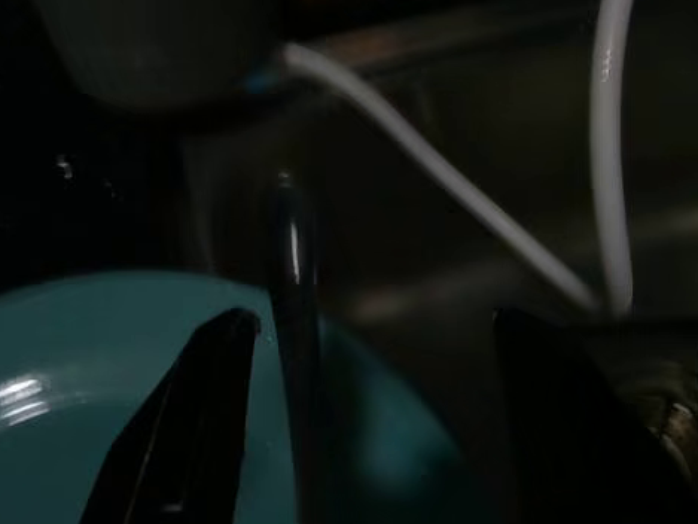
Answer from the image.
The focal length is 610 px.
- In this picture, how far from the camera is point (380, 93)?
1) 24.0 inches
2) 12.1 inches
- 2
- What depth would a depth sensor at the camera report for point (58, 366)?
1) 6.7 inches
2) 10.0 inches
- 1
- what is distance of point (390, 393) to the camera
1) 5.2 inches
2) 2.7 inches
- 1
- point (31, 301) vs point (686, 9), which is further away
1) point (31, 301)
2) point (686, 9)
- 2
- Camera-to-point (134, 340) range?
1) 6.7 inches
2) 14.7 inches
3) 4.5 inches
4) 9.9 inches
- 1
